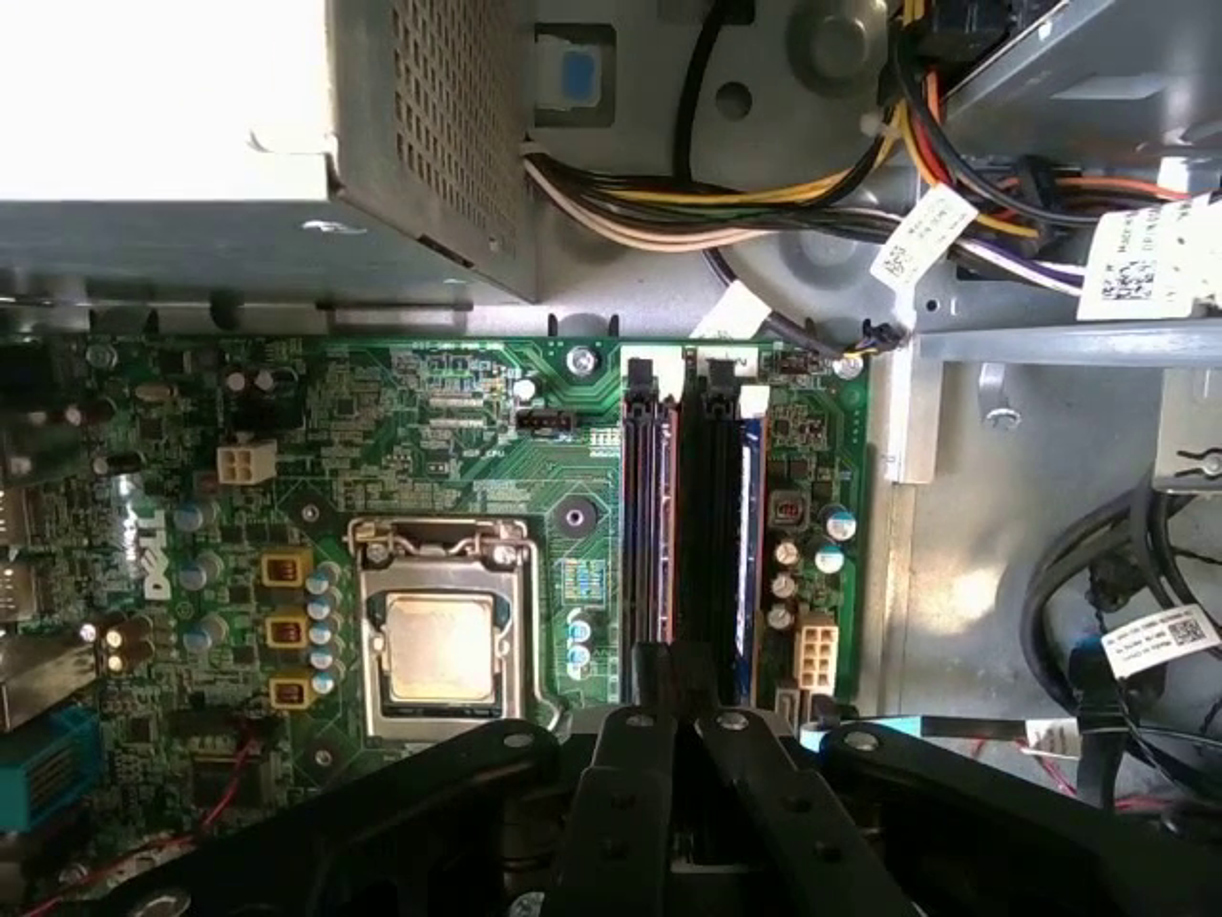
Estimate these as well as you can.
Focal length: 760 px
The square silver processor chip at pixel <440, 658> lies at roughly 214 millimeters from the camera.
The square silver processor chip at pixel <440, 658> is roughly 30 millimeters across.
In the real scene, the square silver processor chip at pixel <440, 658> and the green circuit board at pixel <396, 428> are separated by 66 millimeters, point to point.
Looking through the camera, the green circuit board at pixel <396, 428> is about 209 millimeters away.
